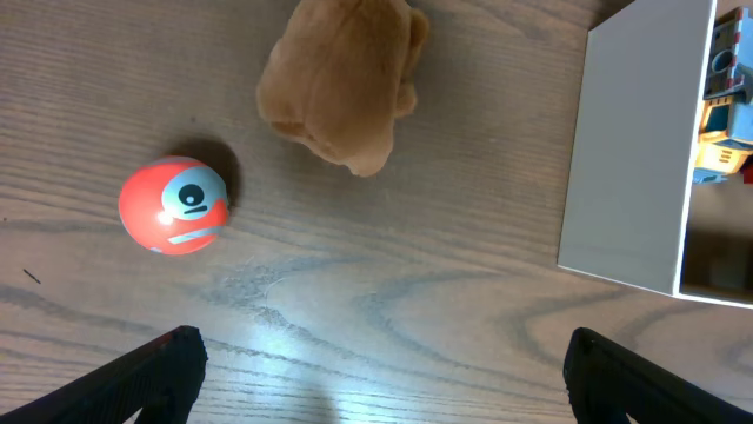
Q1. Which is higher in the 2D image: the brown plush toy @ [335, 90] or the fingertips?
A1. the brown plush toy @ [335, 90]

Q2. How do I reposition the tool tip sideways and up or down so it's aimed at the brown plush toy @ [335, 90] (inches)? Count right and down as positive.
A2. -0.9, -1.6

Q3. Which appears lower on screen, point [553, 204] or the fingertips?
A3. the fingertips

